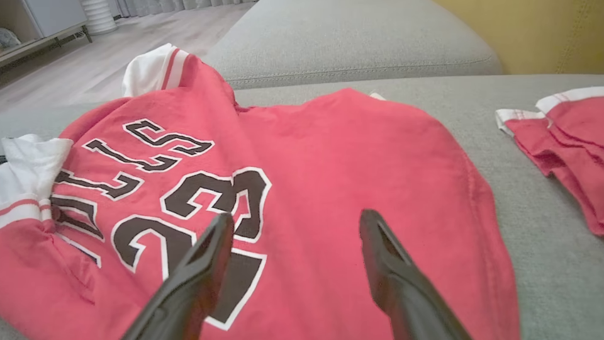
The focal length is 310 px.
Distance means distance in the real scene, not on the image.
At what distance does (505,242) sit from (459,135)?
103 millimetres

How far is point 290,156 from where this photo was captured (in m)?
0.218

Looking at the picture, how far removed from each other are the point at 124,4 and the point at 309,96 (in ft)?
12.989

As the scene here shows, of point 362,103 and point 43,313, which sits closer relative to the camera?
point 43,313

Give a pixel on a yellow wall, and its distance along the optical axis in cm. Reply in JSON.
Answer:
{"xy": [549, 1], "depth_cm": 46.0}

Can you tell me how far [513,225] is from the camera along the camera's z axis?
0.541 feet

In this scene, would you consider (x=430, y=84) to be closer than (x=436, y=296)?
No

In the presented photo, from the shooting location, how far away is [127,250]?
0.495ft

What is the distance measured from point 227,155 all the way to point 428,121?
12.7 centimetres

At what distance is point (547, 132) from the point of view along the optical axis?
0.219 m

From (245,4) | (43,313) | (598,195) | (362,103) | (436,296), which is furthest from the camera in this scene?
(245,4)

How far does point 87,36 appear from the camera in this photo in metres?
2.581

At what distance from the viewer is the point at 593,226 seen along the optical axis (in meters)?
0.158

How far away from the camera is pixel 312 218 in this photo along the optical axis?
165mm

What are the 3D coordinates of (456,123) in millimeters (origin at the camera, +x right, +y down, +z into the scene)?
(122, -37, 252)

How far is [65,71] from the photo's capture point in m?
1.975

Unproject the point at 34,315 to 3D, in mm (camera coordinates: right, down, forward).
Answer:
(-127, 69, 134)

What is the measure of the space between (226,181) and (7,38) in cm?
279.4
